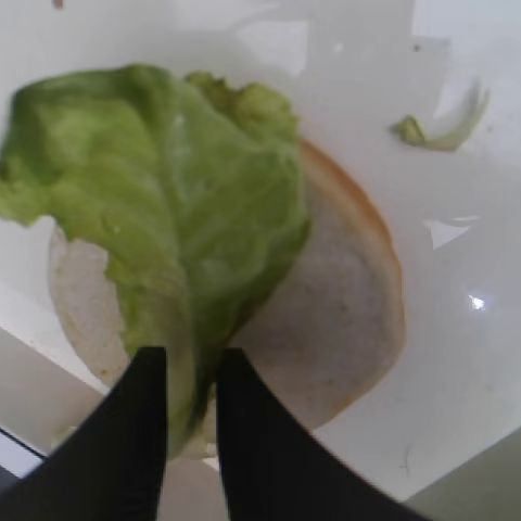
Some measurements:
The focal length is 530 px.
Figure out if the end effector must move up or down in its own image frame to point at the lettuce at [215, 221].
Up
Sideways adjustment for the lettuce at [215, 221]?
0.5 cm right
